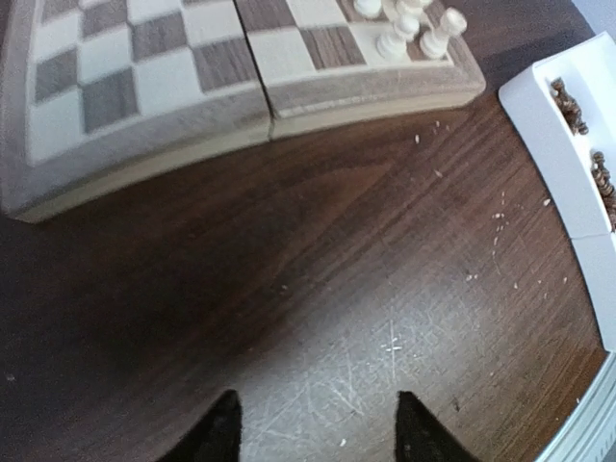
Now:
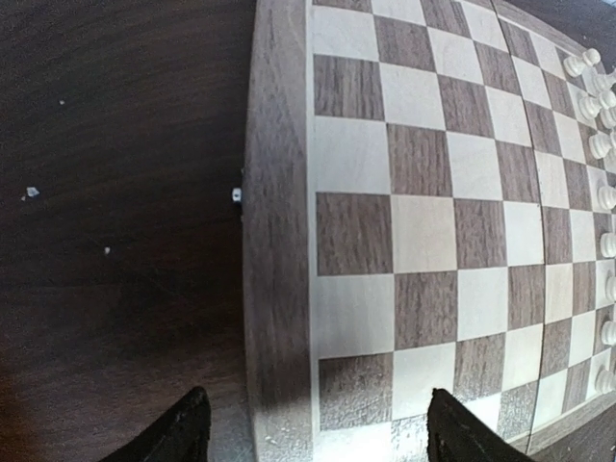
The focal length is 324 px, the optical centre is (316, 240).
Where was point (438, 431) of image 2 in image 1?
on the gripper
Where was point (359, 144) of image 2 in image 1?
out of view
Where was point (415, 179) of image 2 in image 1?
out of view
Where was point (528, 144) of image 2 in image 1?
out of view
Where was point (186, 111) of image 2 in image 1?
out of view
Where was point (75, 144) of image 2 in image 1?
out of view
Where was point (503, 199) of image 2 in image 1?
out of view
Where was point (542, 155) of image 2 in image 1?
out of view
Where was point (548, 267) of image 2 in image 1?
out of view
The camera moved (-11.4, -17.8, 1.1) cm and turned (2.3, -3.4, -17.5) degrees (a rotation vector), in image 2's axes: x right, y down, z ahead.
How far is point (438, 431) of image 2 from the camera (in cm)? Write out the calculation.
Same point in image 1: it moves with the camera, so can't triangulate
Estimated depth ~ 8.2 cm
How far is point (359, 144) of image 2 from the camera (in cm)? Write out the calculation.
Same point in image 1: out of view, so can't triangulate
Estimated depth ~ 12.3 cm
